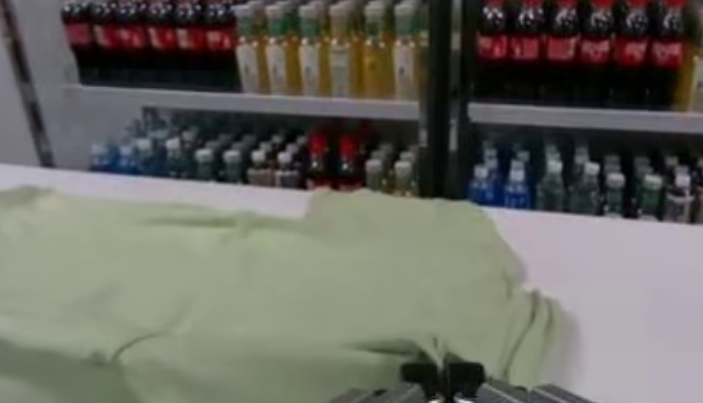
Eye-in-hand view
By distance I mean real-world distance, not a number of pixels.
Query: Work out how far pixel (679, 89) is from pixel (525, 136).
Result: 39.7 centimeters.
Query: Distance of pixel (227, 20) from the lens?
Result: 140.0 centimeters.
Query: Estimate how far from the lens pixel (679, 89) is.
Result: 117.6 centimeters.
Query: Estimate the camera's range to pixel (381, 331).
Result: 40.3 centimeters.
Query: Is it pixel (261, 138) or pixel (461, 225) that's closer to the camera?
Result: Pixel (461, 225).
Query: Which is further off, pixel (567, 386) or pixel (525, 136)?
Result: Pixel (525, 136).
